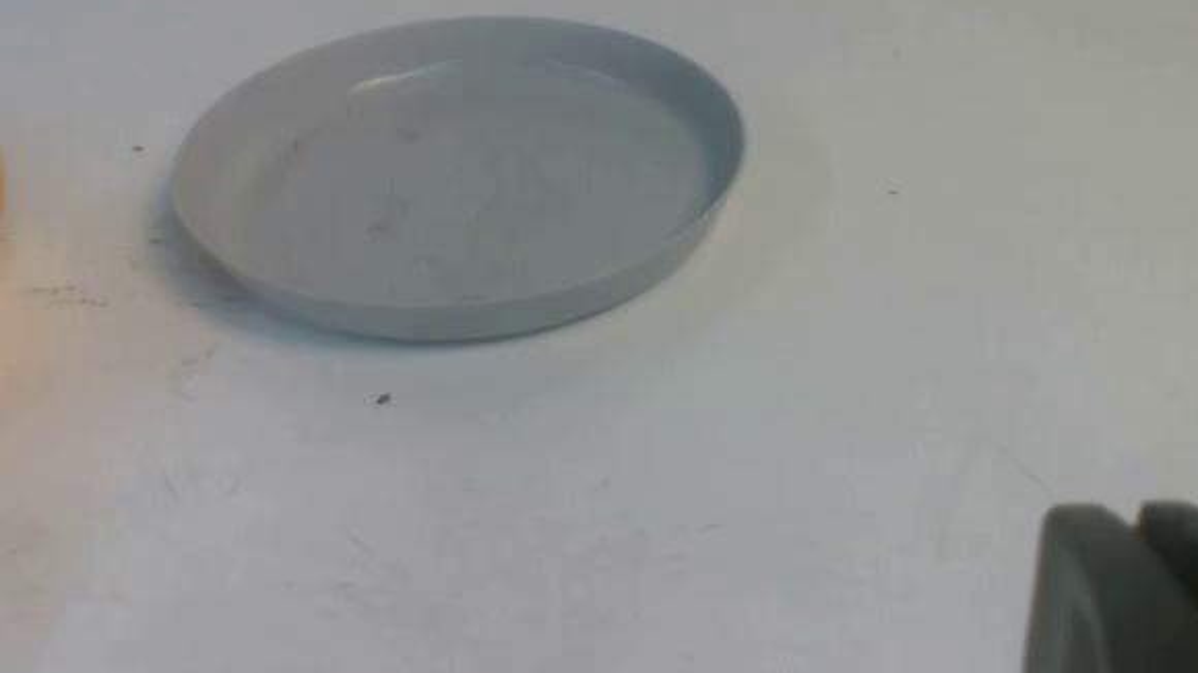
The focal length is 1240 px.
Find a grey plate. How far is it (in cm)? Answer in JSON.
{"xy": [478, 312], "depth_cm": 34.7}
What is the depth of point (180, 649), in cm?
27.6
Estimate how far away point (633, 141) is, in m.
0.440
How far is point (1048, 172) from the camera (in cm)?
43.0
